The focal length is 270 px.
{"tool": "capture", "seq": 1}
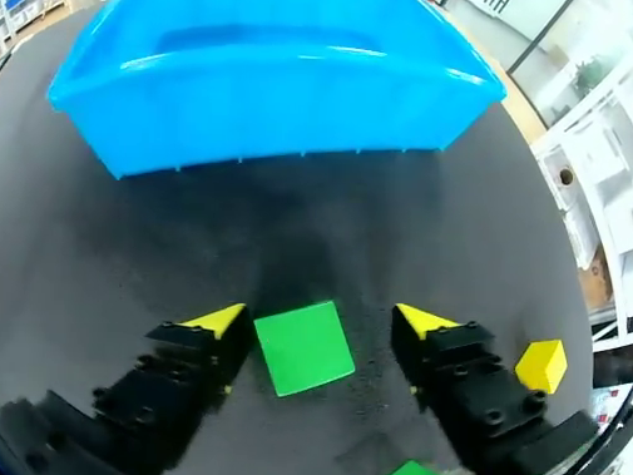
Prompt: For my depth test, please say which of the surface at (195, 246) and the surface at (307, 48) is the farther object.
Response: surface at (195, 246)

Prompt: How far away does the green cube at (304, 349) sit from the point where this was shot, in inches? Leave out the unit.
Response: 3.4

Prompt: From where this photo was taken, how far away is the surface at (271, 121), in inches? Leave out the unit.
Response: 4.3

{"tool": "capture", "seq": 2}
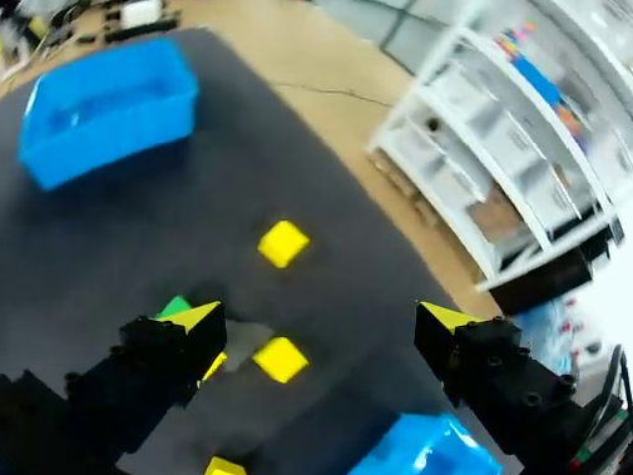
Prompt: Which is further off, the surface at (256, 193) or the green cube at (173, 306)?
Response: surface at (256, 193)

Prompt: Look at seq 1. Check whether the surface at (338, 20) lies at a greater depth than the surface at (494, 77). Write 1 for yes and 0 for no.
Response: 1

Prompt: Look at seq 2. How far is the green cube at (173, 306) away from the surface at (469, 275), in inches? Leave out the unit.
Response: 63.1

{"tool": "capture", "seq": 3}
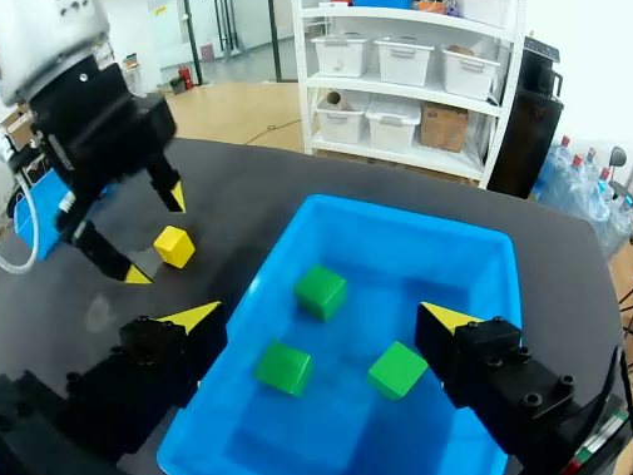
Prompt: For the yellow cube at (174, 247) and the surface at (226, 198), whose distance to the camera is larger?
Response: surface at (226, 198)

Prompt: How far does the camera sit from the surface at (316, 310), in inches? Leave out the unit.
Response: 8.0

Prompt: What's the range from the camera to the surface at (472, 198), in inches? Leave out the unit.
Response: 11.9

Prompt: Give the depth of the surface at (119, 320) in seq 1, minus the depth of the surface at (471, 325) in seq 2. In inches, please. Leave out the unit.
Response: 0.8

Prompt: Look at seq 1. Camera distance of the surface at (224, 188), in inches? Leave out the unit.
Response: 4.9

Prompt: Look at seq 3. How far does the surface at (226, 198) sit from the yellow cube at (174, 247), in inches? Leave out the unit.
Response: 4.4

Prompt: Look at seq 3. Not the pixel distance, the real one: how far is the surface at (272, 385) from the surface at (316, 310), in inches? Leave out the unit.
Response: 2.7

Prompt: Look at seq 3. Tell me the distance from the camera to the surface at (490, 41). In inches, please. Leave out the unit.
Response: 39.1

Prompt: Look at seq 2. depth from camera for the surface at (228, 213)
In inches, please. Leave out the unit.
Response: 10.8

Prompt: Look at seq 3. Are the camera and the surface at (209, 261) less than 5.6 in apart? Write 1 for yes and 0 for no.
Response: 0

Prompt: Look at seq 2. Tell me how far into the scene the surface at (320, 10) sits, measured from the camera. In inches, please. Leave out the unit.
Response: 100.1

